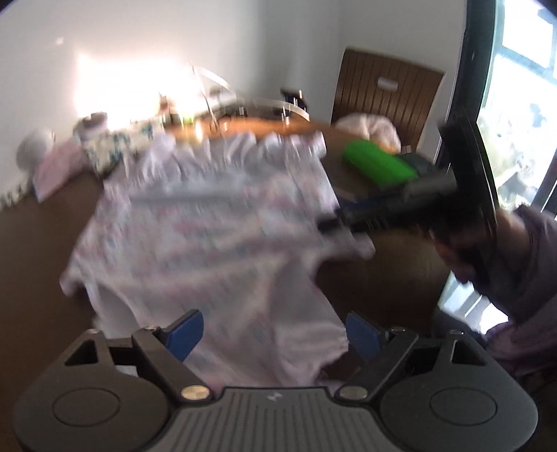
Operator: what's the real distance the surface at (303,200) to the surface at (246,86)
Measure in cm. Leave out the unit.
Robot: 74.6
Operator: Using depth, how far is the surface at (451,280) from the surface at (443,218)? Measure in cm. Leave out the unit.
Robot: 10.0
Operator: Kindly provide the distance between the surface at (54,151) and the surface at (336,299). Measure in cm. Leave out the unit.
Robot: 65.6
Operator: The surface at (443,218) is how far from the camera? Measure in cm. Leave out the unit.
Robot: 19.9
